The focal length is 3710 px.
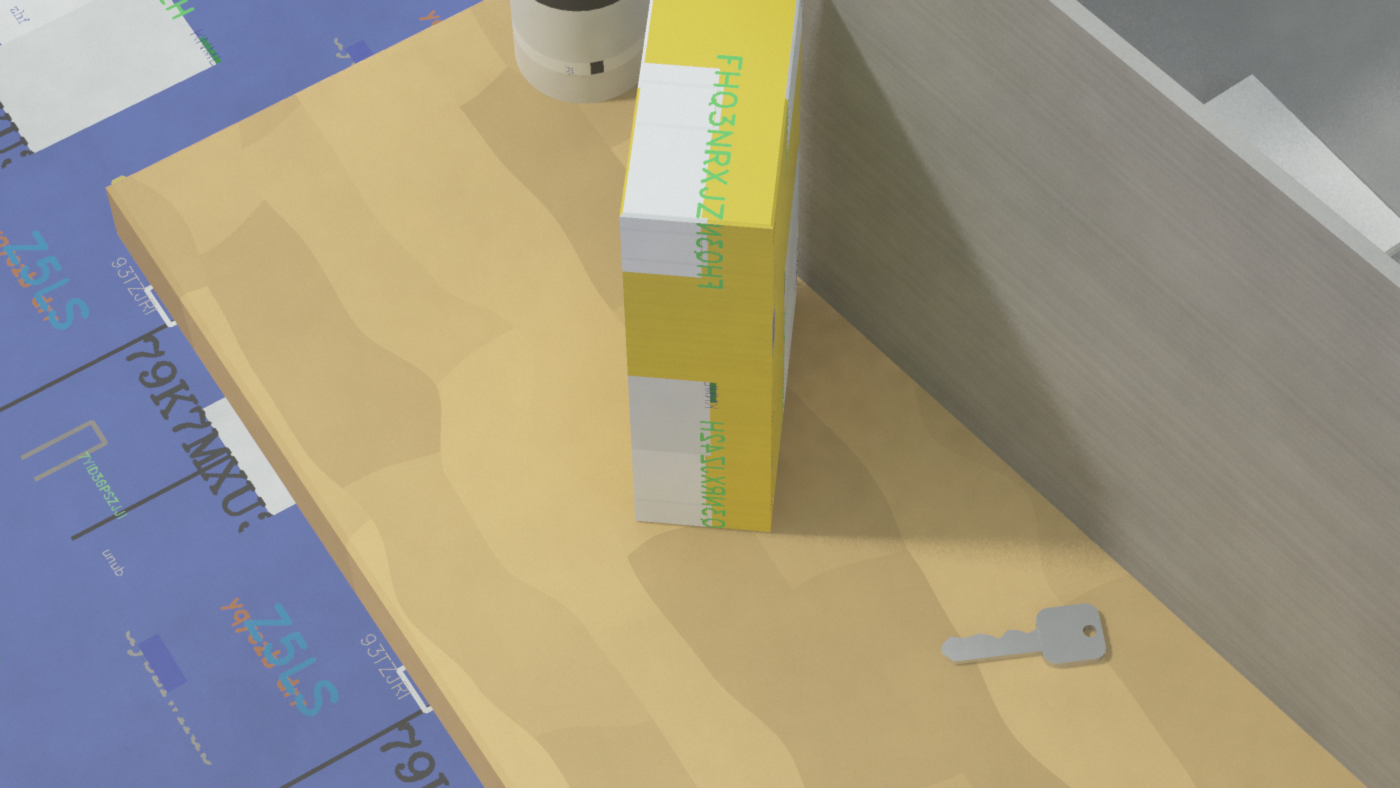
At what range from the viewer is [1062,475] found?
3.554ft

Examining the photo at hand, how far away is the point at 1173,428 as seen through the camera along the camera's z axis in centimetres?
101.0

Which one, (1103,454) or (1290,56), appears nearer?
(1103,454)

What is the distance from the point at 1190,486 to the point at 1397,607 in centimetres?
7.6

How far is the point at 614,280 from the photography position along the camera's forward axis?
1145mm

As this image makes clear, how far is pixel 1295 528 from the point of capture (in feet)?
3.249

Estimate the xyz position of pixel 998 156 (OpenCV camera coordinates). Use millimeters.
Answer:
(80, -64, 995)

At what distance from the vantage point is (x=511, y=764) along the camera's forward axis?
1.057 meters

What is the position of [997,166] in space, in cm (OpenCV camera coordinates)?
(8.0, -6.1, 99.8)

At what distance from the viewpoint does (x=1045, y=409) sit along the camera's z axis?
3.496ft

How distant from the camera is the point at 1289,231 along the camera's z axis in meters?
0.900

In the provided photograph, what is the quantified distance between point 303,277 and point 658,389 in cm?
16.2

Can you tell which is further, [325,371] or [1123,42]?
[325,371]

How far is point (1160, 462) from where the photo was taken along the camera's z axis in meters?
1.029

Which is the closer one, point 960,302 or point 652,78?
point 652,78

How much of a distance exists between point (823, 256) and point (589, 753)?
0.563 feet

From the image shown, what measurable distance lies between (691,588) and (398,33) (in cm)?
99.7

